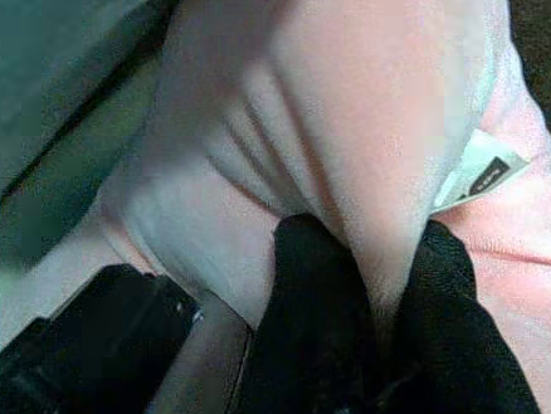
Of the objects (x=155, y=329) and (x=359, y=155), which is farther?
(x=155, y=329)

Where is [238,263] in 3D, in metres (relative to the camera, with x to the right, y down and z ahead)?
(-0.007, 0.011, 0.103)

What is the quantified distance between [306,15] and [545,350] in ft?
0.27

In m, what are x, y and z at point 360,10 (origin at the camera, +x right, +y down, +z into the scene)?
(0.011, -0.026, 0.067)

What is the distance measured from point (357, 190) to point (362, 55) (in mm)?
18

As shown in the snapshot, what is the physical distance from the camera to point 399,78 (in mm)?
65

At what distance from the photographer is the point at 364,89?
0.218ft

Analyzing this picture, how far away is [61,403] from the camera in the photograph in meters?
0.09

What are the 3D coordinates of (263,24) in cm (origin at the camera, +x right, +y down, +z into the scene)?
(-0.2, -2.7, 7.5)

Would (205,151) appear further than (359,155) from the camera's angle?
Yes

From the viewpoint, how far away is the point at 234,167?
0.325 feet

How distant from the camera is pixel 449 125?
6.7 cm

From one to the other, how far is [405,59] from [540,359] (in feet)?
0.24

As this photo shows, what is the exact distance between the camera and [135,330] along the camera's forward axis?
10.0 cm

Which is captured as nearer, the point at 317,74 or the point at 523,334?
the point at 317,74

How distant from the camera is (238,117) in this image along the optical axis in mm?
89

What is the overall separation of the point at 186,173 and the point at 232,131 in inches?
0.88

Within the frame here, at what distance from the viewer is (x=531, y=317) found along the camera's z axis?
107 mm

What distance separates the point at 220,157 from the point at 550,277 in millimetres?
77

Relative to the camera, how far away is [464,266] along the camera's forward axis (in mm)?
67
